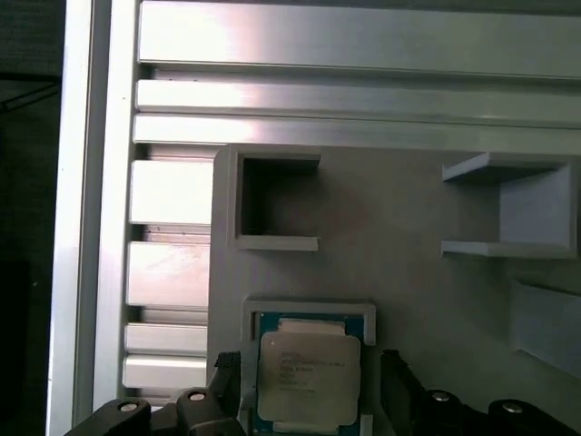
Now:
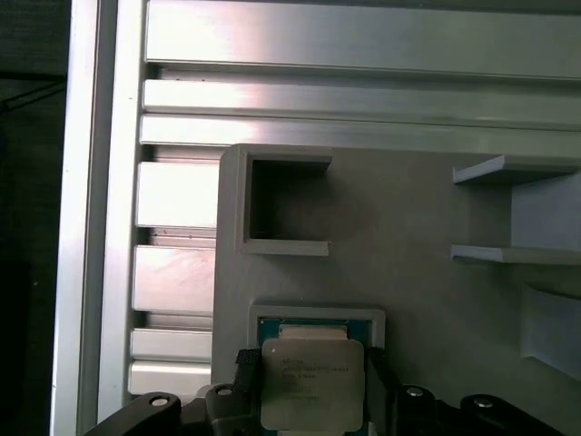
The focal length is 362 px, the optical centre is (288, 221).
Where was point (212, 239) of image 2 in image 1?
[205, 235]
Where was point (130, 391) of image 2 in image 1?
[124, 384]
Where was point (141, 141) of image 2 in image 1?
[134, 140]
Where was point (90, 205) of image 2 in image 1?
[85, 203]
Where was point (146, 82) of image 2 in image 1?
[139, 82]
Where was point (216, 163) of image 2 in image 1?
[210, 161]
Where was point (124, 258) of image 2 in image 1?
[118, 255]
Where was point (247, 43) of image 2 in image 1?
[240, 43]
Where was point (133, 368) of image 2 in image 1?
[128, 362]
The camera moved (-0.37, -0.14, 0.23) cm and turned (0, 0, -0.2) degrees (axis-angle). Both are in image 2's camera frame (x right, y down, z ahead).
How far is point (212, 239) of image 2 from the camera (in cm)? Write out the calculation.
In image 1: (205, 235)
Lens distortion: small
With the camera's turn undone = (205, 235) rotated by (0, 0, 0.2) degrees = (205, 235)
Disparity in x = 205 − 212 = -7 px, too small to triangulate
Estimated depth ≈ 17.4 cm
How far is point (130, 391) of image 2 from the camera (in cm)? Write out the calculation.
In image 1: (124, 384)
Lens distortion: small
With the camera's turn undone = (124, 384) rotated by (0, 0, 0.2) degrees = (123, 383)
Disparity in y = 383 − 391 = -8 px, too small to triangulate
Estimated depth ≈ 17.1 cm
